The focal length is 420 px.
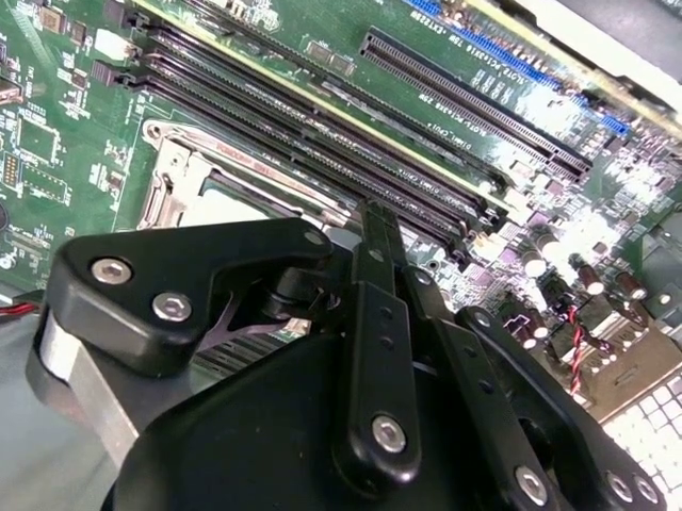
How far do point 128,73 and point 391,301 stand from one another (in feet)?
0.394

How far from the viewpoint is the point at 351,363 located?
0.247ft

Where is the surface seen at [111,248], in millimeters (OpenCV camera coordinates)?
(-42, -1, 77)

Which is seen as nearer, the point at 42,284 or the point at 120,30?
the point at 120,30

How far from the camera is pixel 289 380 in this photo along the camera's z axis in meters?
0.074

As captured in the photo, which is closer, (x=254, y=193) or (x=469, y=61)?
(x=469, y=61)

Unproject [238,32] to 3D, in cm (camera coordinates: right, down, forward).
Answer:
(-3.5, -7.6, 14.3)

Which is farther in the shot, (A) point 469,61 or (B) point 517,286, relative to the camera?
(B) point 517,286

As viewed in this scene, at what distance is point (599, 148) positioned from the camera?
15.0 cm

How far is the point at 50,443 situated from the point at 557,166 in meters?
0.229

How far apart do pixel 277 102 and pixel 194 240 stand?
0.268 ft

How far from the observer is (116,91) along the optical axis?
0.160m

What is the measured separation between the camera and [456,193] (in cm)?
15.9

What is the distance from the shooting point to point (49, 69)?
15.9cm

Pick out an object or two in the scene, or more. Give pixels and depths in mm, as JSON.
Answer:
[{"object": "socket", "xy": [176, 177], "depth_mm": 169}]

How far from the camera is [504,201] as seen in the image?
141 mm

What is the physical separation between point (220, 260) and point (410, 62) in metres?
0.091

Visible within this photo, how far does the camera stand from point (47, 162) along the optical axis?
17.9 cm
